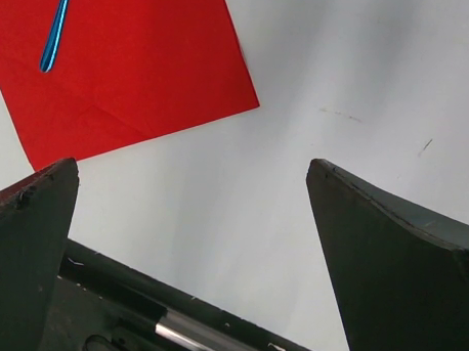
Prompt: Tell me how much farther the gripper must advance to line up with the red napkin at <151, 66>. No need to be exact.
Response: 12 cm or so.

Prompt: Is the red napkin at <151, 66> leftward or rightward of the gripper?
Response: Confirmed: left.

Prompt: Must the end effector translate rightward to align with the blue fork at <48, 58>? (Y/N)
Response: N

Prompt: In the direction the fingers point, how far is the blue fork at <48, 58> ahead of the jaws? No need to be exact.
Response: Roughly 14 cm ahead of the tips.

